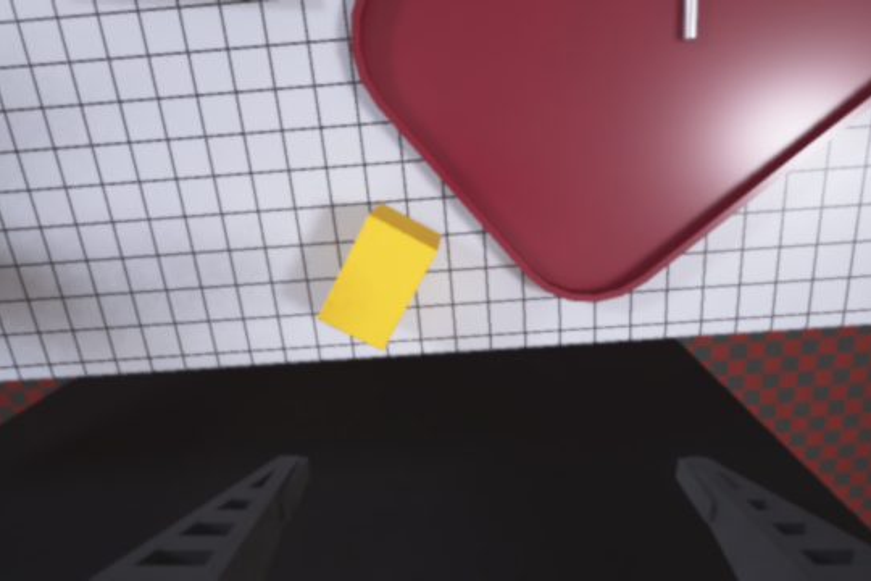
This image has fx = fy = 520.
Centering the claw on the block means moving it 4.5 centimeters to the left and 0.7 centimeters up.
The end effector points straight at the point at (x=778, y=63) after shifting 15.1 centimeters to the right and 10.7 centimeters up.
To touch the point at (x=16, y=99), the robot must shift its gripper 23.3 centimeters to the left, 9.1 centimeters up and 18.6 centimeters forward.
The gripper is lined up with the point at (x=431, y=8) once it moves 2.0 centimeters to the left and 13.1 centimeters up.
